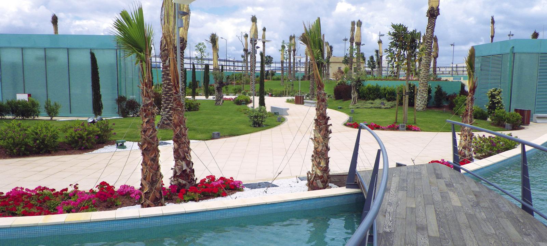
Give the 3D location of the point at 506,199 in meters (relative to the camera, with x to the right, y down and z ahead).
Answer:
(3.35, 1.10, 5.21)

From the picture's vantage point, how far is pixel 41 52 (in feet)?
68.7

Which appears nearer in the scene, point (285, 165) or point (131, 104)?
point (285, 165)

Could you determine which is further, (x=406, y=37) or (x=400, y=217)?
(x=406, y=37)

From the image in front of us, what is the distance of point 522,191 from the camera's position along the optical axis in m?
4.74

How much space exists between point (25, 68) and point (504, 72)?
2758 centimetres

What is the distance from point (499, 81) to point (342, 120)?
9.49m

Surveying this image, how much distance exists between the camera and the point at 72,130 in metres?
11.5

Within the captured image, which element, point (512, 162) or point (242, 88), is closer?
point (512, 162)

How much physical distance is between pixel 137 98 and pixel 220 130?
9526 millimetres

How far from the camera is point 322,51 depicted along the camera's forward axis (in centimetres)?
687

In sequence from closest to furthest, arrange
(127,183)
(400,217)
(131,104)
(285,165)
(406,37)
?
(400,217), (127,183), (285,165), (406,37), (131,104)

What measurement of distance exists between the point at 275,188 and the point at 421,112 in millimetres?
18437

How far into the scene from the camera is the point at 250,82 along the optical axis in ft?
142

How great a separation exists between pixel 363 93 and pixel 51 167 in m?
24.2

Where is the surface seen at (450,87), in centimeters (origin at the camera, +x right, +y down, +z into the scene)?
(1279, -258, 2617)

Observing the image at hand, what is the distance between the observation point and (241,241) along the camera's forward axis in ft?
17.4

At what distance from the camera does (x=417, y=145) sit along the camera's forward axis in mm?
12602

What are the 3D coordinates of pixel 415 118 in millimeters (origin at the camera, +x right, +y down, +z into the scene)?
(7302, -237, 18641)

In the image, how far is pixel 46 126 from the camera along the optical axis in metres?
11.0

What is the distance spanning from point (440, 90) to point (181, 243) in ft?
80.0

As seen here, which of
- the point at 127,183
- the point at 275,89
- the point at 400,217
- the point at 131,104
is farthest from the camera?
the point at 275,89

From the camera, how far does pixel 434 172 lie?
6871 millimetres
